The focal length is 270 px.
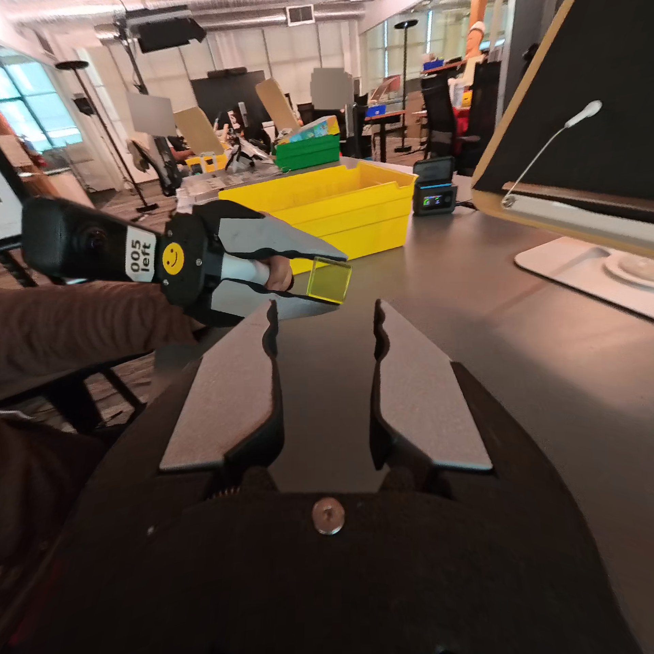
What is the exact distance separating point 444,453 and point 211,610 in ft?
0.170

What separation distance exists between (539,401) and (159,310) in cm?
37.0

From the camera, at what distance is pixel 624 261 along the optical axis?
0.308 metres

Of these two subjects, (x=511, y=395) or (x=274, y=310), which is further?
(x=511, y=395)

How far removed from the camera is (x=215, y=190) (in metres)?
1.090

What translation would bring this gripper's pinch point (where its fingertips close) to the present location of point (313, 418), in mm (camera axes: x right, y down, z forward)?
(-11, 88, 69)

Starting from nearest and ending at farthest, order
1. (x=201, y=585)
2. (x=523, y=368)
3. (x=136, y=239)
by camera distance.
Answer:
(x=201, y=585) < (x=136, y=239) < (x=523, y=368)

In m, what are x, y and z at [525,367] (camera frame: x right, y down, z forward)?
(0.167, 0.034, 0.231)

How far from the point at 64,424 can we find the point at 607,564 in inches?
66.98

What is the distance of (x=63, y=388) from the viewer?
16.63 inches

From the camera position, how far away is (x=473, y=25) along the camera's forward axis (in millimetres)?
3826

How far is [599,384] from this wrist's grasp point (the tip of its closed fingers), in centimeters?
22.3

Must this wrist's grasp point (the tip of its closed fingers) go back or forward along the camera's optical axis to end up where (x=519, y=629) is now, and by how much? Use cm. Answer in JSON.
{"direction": "back", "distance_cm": 11.5}

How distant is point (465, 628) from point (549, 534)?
2.6 cm

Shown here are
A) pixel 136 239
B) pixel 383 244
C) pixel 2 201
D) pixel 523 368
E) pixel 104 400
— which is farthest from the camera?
pixel 104 400

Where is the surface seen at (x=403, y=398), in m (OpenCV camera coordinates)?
(0.022, 0.020, 0.079)

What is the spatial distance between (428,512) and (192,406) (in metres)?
0.062

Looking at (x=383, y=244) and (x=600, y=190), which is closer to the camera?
(x=600, y=190)

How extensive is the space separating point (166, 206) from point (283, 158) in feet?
14.579

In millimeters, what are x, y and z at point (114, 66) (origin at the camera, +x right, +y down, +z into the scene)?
(-3820, -4690, 4936)

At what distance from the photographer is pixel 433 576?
0.043 m

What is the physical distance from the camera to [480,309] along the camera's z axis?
0.299 metres

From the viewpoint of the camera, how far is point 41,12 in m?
3.951

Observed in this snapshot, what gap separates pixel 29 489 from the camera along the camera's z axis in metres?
0.254

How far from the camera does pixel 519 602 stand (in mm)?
40

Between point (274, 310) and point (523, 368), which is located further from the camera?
point (523, 368)

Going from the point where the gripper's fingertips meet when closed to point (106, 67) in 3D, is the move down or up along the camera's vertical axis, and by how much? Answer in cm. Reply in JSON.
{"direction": "up", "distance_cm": 462.4}
